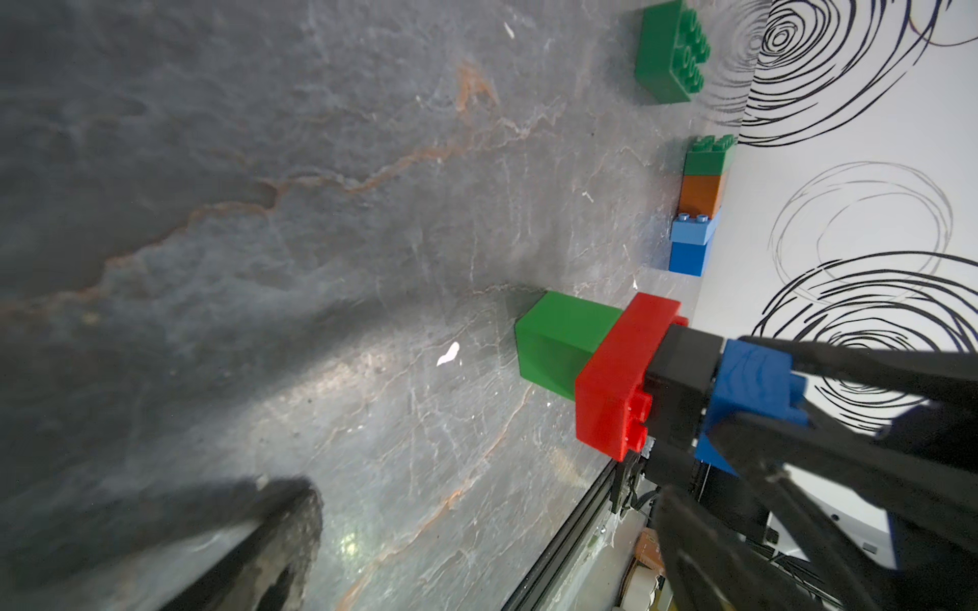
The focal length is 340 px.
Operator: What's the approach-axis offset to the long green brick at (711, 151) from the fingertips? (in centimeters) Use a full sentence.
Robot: The forward offset of the long green brick at (711, 151) from the gripper's fingertips along the gripper's axis is 27.8 centimeters.
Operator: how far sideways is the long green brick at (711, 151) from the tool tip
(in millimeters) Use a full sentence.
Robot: Measured left/right from the fingertips, the long green brick at (711, 151) sits 207 millimeters right.
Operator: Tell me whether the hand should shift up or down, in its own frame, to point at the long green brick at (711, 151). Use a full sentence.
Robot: For pointing at the long green brick at (711, 151), the required vertical shift in the gripper frame is up.
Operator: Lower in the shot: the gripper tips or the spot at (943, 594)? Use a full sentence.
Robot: The spot at (943, 594) is lower in the shot.
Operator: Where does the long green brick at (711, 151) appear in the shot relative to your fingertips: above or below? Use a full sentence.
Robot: The long green brick at (711, 151) appears above the fingertips in the shot.
